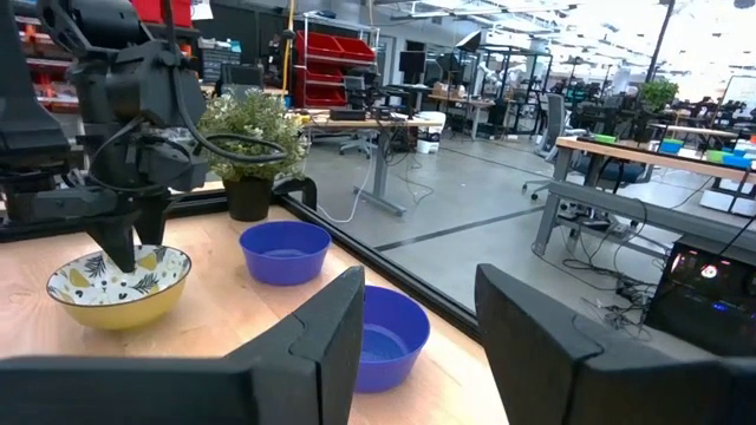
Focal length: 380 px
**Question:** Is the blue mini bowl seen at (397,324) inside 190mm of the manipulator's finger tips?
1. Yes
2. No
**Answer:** 2. No

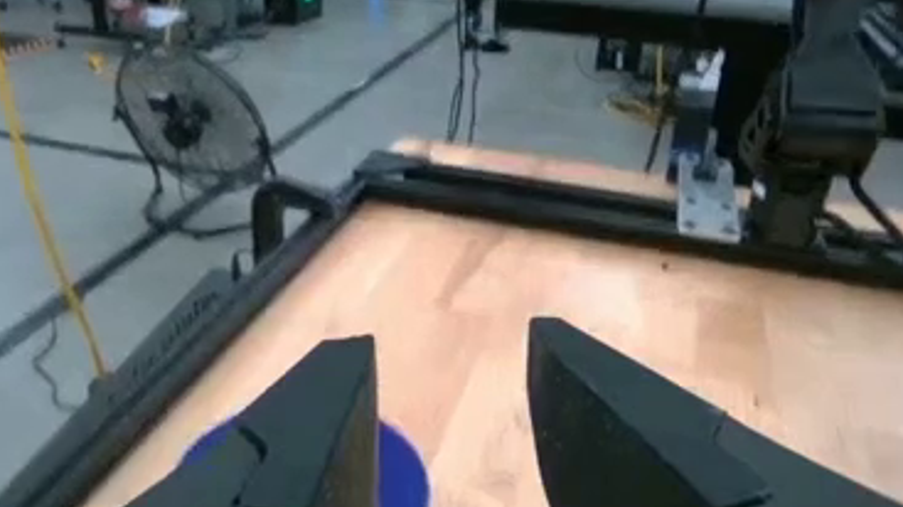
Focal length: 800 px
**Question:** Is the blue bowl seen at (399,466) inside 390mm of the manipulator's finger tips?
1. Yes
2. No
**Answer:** 1. Yes

